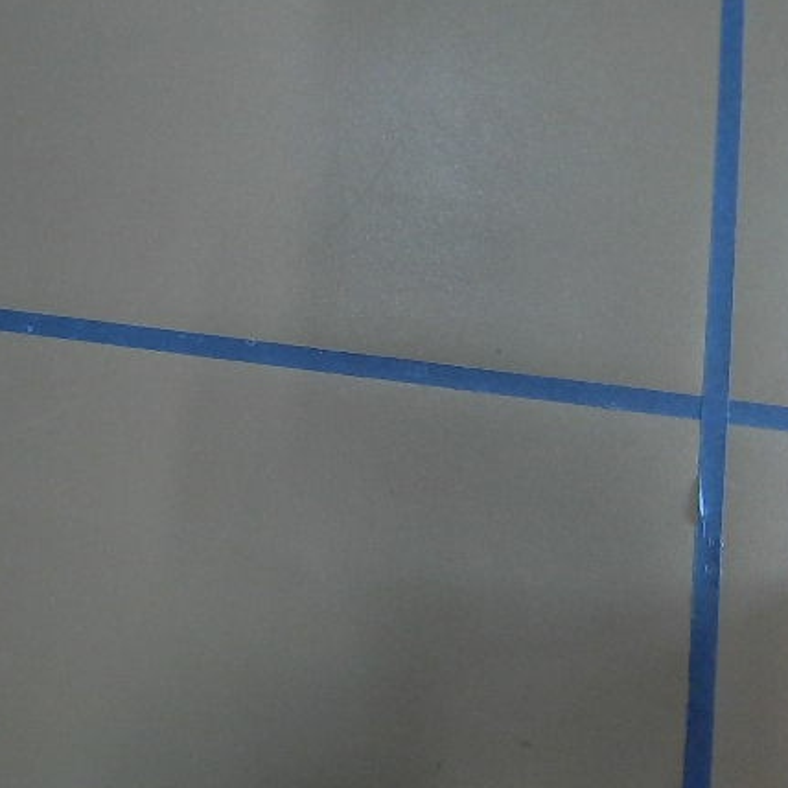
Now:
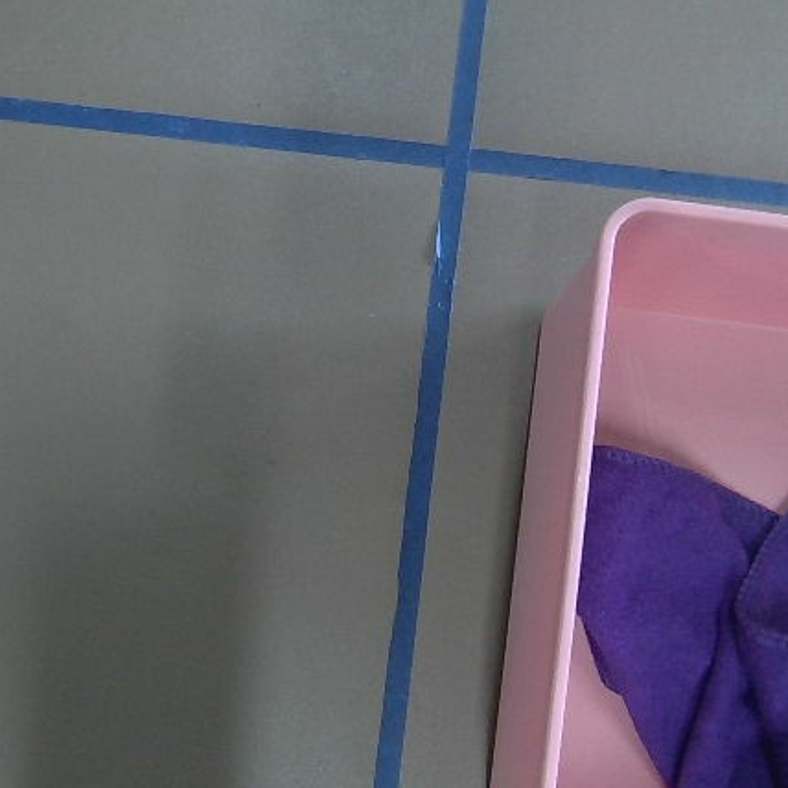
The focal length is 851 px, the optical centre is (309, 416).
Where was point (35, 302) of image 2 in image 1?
[263, 552]
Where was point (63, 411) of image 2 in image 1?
[290, 674]
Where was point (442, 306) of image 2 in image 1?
[710, 570]
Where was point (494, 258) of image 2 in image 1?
[764, 518]
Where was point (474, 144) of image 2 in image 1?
[732, 395]
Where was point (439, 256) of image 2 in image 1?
[702, 515]
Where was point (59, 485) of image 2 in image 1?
[284, 759]
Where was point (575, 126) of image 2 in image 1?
out of view
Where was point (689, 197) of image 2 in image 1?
out of view
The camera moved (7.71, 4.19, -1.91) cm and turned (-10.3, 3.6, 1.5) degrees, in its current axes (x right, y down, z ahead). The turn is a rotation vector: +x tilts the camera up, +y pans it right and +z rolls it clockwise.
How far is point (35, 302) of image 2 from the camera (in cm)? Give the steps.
Match in image 1: (263, 552)
Lens distortion: small
Without the rotation = (263, 552) rotated by (10.3, -3.6, -1.5) degrees = (211, 400)
Parallax in x = 211 - 35 = 176 px
Pixels from centre = 211 - 309 = -98 px
Depth = (focal length * move right - pixels from centre * move ahead) / parallax = (851 * 7.71 - (-98) * (-1.91)) / 176 = (6561.21 - 187.18) / 176 = 6374.03 / 176 = 36.2 cm
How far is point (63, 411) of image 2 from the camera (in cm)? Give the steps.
Match in image 1: (290, 674)
Lens distortion: small
Without the rotation = (290, 674) rotated by (10.3, -3.6, -1.5) degrees = (242, 516)
Parallax in x = 242 - 63 = 179 px
Pixels from centre = 242 - 309 = -67 px
Depth = (focal length * move right - pixels from centre * move ahead) / parallax = (851 * 7.71 - (-67) * (-1.91)) / 179 = (6561.21 - 127.97) / 179 = 6433.24 / 179 = 35.9 cm
